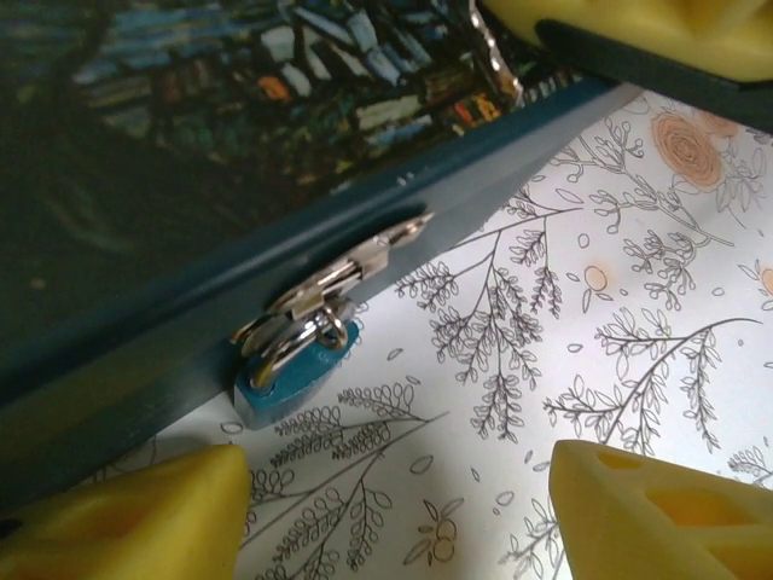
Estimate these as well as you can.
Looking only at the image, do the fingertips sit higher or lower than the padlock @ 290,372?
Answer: lower
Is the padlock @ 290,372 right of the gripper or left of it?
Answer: left
